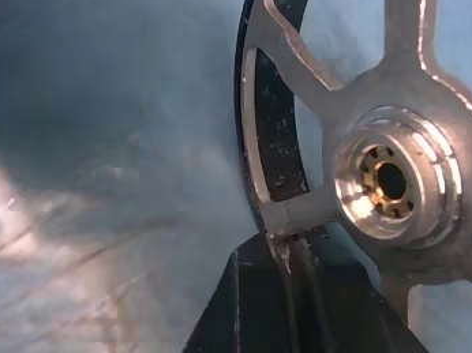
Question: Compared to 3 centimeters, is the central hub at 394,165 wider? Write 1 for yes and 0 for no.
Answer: 0

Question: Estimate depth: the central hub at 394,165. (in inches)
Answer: The camera is 2.9 inches from the central hub at 394,165.

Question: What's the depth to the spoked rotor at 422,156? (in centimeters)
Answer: Somewhere near 6.9 centimeters.

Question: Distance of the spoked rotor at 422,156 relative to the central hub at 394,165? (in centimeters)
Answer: Roughly 0.5 centimeters in a straight line.

